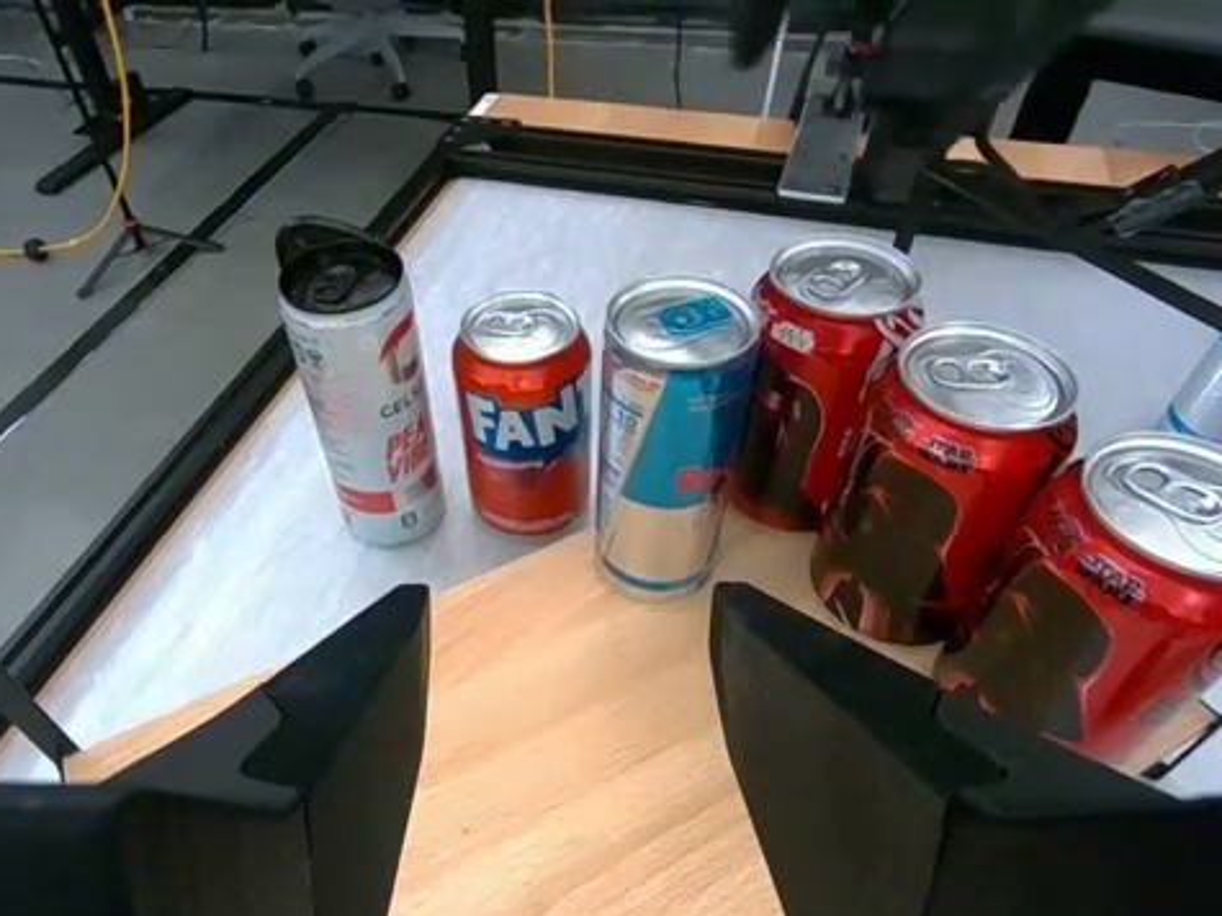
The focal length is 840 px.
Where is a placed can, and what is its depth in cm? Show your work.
Location: (675, 436)
Endpoints: (597, 430), (738, 441)
Apparent size = √((738 − 597)² + (441 − 430)²) = 141 px
Actual size ≈ 5.2 cm
Depth = focal length × actual size ÷ apparent size = 840 × 5.2 ÷ 141 = 31.0 cm
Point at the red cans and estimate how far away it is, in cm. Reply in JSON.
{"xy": [950, 477], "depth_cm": 26.3}
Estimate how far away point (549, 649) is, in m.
0.353
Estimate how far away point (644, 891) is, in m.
0.282
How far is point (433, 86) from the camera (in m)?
3.018
